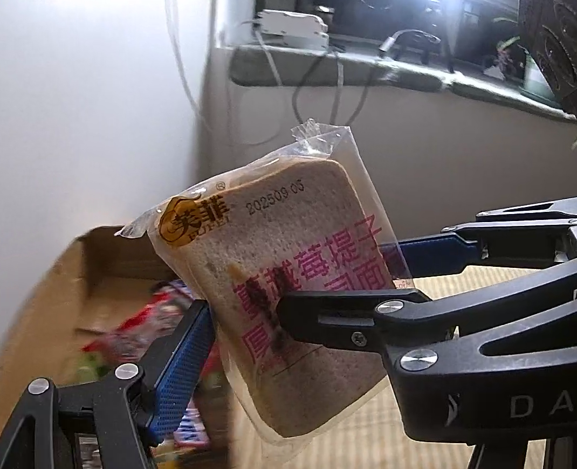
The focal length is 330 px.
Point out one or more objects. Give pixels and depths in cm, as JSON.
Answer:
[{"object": "open cardboard box", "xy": [105, 269], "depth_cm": 32.2}, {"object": "white power strip", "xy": [293, 22], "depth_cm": 58.4}, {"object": "windowsill", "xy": [321, 69], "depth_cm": 56.9}]

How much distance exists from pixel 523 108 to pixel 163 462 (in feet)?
2.619

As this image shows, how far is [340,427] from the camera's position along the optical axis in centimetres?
22.3

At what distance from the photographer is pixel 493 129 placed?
1.880 feet

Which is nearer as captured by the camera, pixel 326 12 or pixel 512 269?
pixel 512 269

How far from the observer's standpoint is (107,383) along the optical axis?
6.8 cm

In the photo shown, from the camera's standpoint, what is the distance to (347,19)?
3.882 feet

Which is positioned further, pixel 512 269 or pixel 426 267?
pixel 512 269

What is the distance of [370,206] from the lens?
130 millimetres

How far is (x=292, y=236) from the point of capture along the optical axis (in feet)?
0.386

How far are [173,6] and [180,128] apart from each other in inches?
8.68

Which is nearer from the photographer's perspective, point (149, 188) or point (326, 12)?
point (149, 188)

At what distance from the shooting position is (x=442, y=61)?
2.031ft

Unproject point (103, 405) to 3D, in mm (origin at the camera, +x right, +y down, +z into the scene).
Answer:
(-43, 39, 60)

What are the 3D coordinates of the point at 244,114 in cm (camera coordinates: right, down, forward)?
(-9.3, -24.6, 64.6)

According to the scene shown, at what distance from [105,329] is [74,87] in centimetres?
24.1

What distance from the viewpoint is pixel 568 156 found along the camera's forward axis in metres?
0.562

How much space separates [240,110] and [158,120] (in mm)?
216
